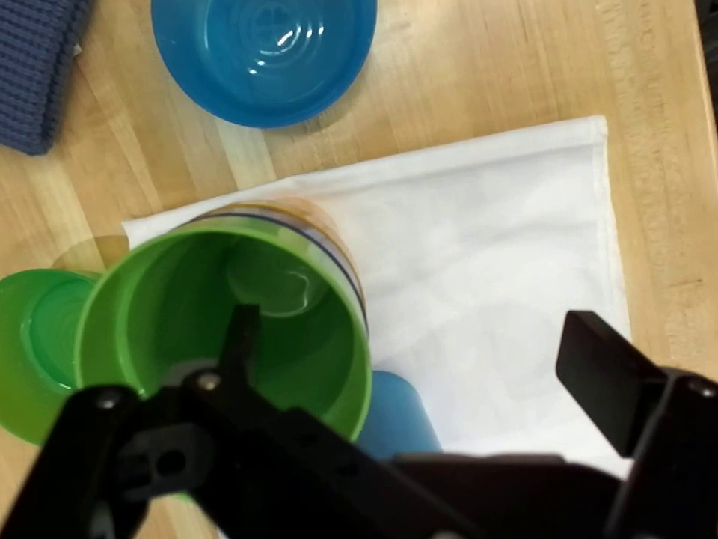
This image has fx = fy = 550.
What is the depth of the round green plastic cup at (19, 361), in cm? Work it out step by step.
True size ≈ 10.6 cm
Endpoints: (7, 429), (36, 269)
Apparent size = √((36 − 7)² + (429 − 269)²) = 163 px
Distance from the camera = focal length × true size / apparent size = 550 × 10.6 / 163 = 35.8 cm
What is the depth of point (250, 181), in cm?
35.9
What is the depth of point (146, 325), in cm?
20.4
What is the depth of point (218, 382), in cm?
11.3
